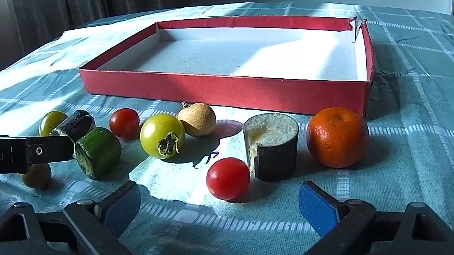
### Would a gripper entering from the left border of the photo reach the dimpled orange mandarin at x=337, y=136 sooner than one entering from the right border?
no

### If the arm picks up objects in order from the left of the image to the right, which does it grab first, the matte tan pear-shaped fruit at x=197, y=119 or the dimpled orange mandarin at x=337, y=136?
the matte tan pear-shaped fruit

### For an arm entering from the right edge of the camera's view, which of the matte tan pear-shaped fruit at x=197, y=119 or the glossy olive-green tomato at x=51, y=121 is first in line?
the matte tan pear-shaped fruit

